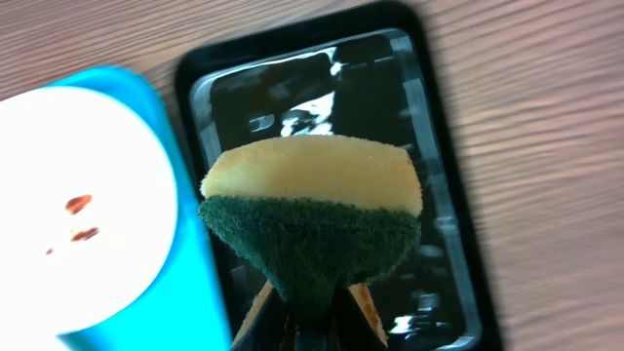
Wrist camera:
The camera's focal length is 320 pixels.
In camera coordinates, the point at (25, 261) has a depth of 262 mm.
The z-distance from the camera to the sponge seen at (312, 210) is 62 mm.
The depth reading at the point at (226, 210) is 66 mm.
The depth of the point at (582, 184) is 246 mm.
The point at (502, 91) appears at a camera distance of 249 mm.
